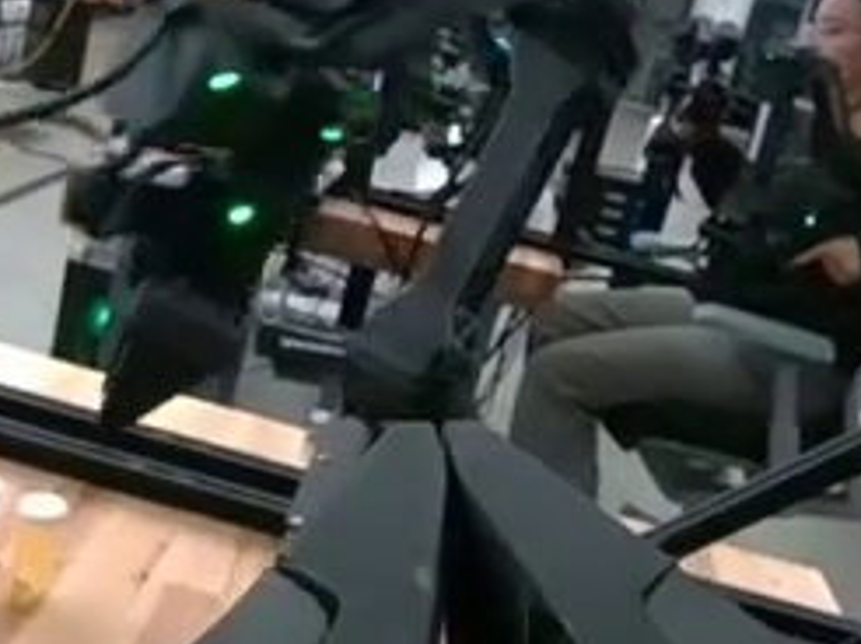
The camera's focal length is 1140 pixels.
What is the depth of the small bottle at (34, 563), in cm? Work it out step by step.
Physical size ~ 6.4 cm
Edge pixels: (28, 605), (45, 491)
Size in the image = sqrt((45 - 28)**2 + (605 - 491)**2) = 115 px
Distance = focal length * physical size / size in the image = 1140 * 6.4 / 115 = 63.4 cm
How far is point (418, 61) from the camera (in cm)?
55.8
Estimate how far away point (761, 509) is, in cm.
72.2
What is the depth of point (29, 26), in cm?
532.0
